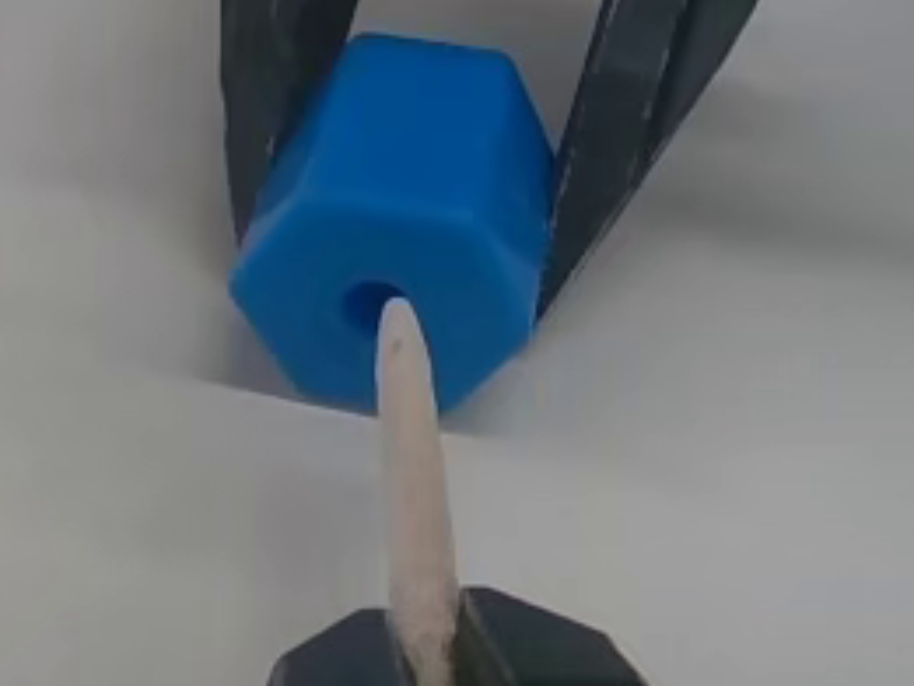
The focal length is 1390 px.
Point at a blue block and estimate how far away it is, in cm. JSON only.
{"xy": [411, 187], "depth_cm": 13.3}
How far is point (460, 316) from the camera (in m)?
0.14
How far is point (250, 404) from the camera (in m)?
0.15
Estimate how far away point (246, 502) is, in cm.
14.3
